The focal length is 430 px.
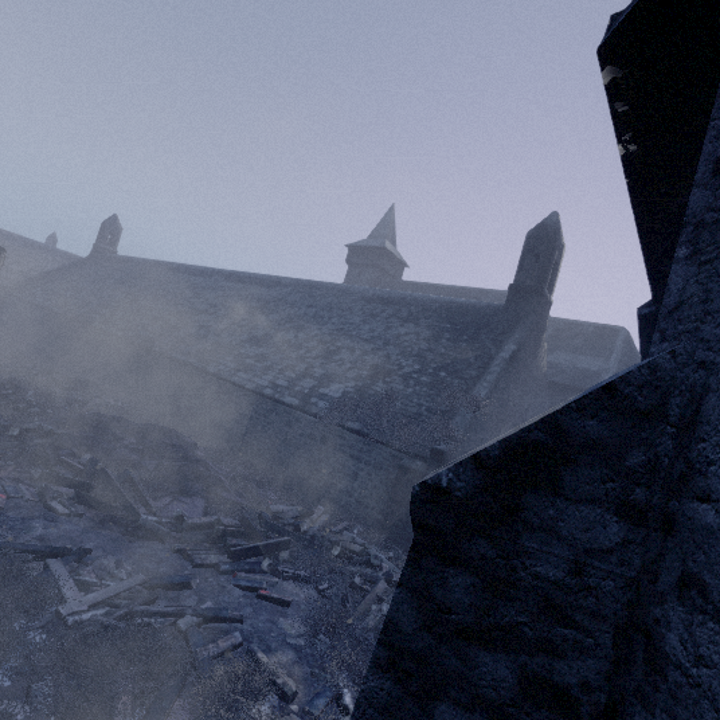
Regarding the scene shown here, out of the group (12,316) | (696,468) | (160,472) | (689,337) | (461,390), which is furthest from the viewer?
(12,316)

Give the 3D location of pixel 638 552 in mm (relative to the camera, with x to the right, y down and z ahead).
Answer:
(1371, 951, 2182)

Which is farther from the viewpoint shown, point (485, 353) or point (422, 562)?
point (485, 353)

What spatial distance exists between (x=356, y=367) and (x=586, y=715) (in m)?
14.5

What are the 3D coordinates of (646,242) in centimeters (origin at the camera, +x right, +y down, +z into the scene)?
(364, -149, 557)

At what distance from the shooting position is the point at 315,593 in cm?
887

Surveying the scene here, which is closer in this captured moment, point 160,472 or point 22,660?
point 22,660

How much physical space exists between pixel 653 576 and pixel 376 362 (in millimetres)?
14467

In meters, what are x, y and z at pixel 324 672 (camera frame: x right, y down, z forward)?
(-0.54, 4.67, 6.49)

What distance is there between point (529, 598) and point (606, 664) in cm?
43

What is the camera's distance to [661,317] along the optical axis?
2649mm

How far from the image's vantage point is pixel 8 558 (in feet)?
22.0

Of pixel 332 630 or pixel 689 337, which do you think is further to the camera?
pixel 332 630

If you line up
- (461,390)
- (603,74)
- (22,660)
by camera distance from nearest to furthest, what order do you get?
(603,74), (22,660), (461,390)

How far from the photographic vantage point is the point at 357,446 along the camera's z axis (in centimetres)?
1366

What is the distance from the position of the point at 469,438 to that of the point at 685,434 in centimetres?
1095

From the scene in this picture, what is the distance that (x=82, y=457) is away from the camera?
1106 centimetres

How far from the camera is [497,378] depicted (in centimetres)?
1427

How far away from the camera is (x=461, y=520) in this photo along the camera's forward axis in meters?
2.41

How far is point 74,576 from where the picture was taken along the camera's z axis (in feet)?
22.4

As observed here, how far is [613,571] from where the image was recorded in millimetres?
2203

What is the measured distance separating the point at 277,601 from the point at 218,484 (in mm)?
4546

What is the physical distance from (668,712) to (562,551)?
0.71 meters
